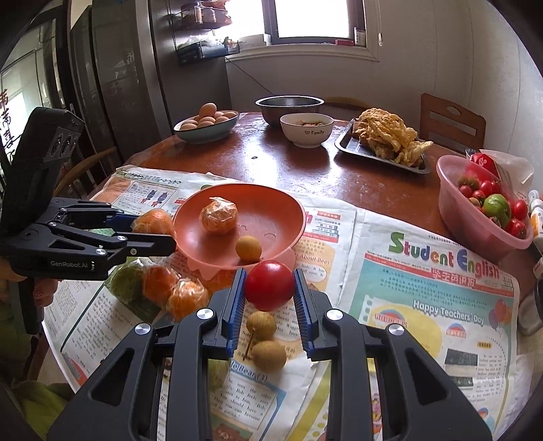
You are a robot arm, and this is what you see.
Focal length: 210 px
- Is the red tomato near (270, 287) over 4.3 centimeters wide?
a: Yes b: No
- b
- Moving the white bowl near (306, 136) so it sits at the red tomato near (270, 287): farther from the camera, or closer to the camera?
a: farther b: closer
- b
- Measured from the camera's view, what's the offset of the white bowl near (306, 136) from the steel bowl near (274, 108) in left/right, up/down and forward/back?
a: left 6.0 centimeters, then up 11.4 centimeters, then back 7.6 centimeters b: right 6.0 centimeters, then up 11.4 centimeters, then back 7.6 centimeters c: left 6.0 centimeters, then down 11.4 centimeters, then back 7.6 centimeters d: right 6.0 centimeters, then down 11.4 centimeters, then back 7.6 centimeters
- d
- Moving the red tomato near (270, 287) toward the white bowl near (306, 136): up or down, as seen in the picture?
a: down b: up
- b
